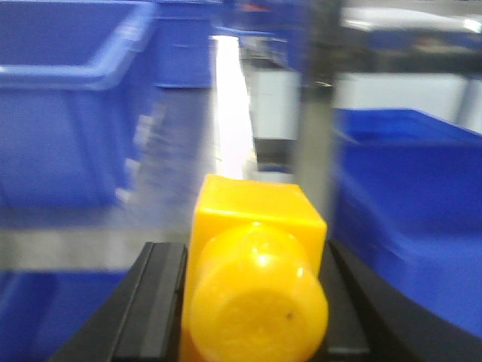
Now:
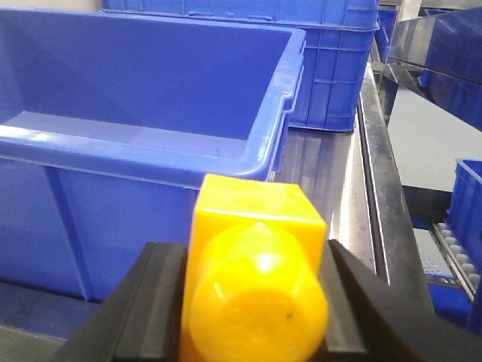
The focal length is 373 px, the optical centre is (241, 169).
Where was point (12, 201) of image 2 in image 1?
out of view
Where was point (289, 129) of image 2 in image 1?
[160, 88]
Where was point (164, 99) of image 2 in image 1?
hidden
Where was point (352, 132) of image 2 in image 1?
[209, 86]
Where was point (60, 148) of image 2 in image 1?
out of view
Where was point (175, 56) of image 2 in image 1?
[48, 28]
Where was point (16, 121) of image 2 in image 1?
out of view
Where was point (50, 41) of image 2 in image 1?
out of view
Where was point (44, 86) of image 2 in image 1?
out of view
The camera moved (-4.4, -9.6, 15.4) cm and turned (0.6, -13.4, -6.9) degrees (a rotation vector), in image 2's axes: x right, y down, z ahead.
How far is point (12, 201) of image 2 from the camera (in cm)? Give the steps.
In image 1: out of view, so can't triangulate
Depth ≈ 27.4 cm
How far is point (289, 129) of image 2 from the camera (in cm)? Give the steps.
In image 1: (160, 88)
Lens distortion: small
With the camera's turn undone = (160, 88) rotated by (-0.6, 13.4, 6.9) degrees = (258, 90)
Disparity in y = 90 - 129 = -39 px
Pixels from centre = 90 - 169 = -79 px
Depth = (focal length * move down - pixels from centre * move ahead) / disparity = (373 * (-9.6) - (-79) * 15.4) / (-39) = (-3580.8 - (-1216.6)) / (-39) = -2364.2 / (-39) = 60.6 cm
